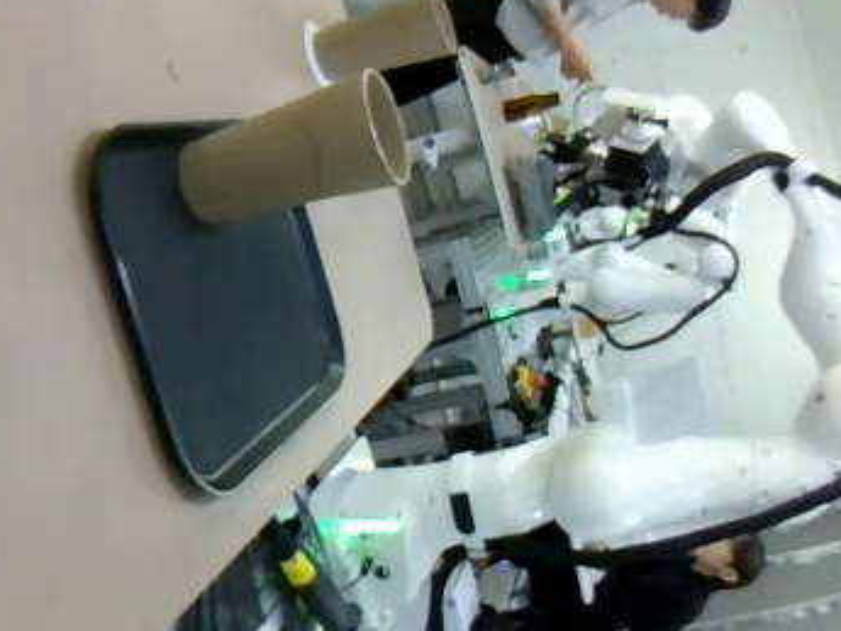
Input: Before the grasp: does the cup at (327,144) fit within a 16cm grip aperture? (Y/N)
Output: Y
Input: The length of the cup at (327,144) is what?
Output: Measured end to end, the cup at (327,144) is approximately 17.3cm.
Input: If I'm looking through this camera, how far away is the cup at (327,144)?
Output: The cup at (327,144) lies at roughly 59.8cm from the camera.
